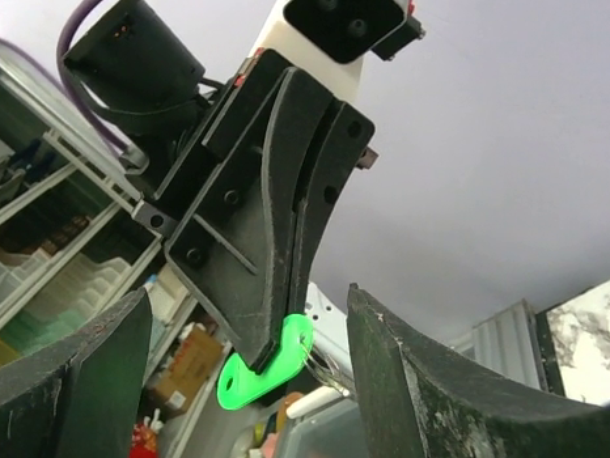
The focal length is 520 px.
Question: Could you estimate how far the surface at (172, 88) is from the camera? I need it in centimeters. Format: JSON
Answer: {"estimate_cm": 27.2}

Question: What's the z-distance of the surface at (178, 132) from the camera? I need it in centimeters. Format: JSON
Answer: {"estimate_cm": 28.6}

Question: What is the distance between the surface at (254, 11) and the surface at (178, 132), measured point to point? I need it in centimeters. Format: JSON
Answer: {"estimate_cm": 43.7}

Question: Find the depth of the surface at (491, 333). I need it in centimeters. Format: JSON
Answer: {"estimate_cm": 81.1}

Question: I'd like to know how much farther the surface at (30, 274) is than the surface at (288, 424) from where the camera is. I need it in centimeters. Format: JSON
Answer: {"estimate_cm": 110.5}

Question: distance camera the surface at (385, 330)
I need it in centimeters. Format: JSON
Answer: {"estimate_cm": 10.9}

